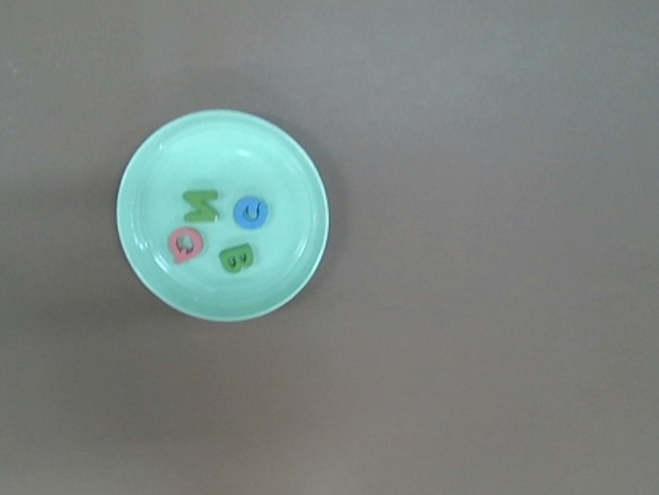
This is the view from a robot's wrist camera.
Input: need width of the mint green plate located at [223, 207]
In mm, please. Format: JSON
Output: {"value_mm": 197}
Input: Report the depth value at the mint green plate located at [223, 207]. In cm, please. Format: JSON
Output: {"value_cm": 54.8}
